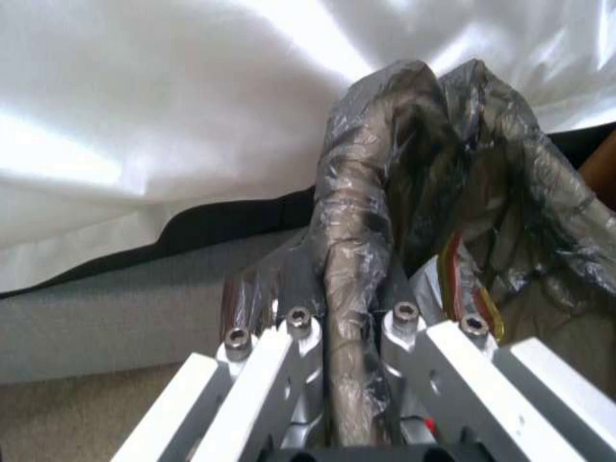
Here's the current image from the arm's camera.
Between the dark liner at (x=356, y=256) and the point at (x=394, y=95), the one that comes first in depth is the dark liner at (x=356, y=256).
In camera coordinates, the point at (x=181, y=391) has a depth of 8.2 cm.
In terms of distance to the camera, between the point at (x=280, y=190) and the point at (x=166, y=116) the larger belongs to the point at (x=280, y=190).
The straight-line distance between the point at (x=280, y=190) and the dark liner at (x=356, y=256) is 18.4 cm.
The point at (x=244, y=409) is at a depth of 7.3 cm.
